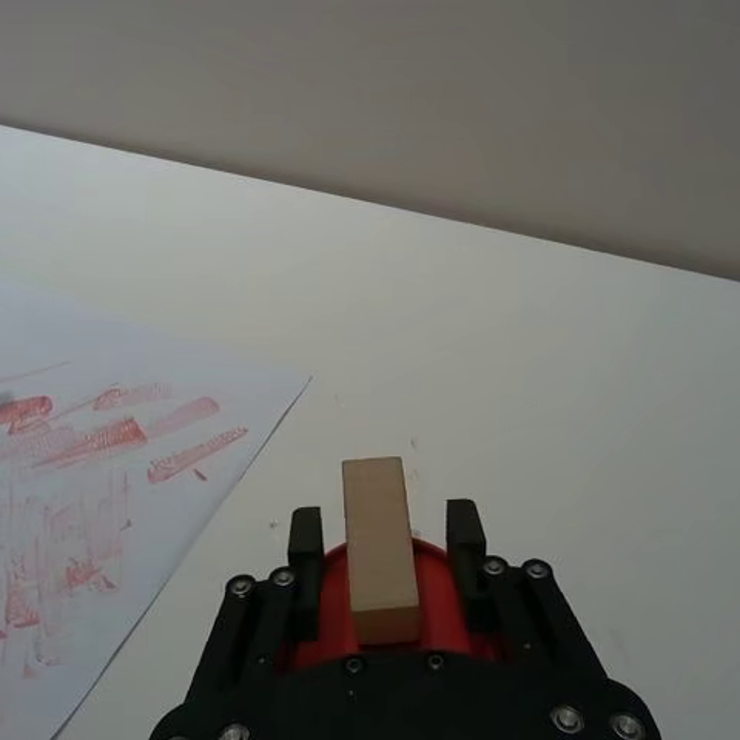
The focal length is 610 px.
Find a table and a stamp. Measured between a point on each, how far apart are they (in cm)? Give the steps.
Table: at (615, 401), depth ≈ 26.6 cm
Stamp: at (380, 548), depth ≈ 15.2 cm
Offset across the image ≈ 11.0 cm
Depth offset = 26.6 − 15.2 = 11.4 cm
Distance = √(offset across the image² + depth offset²) = √(11.0² + 11.4²) = 15.8 cm
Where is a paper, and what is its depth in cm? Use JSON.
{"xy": [62, 509], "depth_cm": 22.8}
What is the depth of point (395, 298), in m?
0.317
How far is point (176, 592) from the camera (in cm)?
20.5
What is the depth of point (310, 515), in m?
0.164
